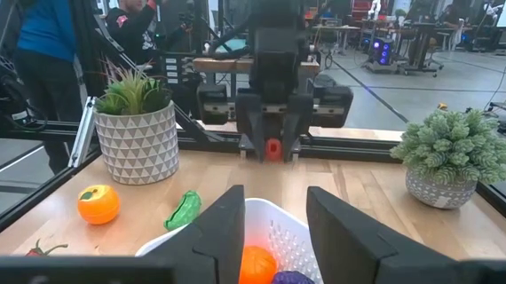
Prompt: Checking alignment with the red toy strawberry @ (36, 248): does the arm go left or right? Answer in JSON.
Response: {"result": "left"}

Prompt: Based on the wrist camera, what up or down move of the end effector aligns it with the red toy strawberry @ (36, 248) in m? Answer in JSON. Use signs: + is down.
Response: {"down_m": 0.156}

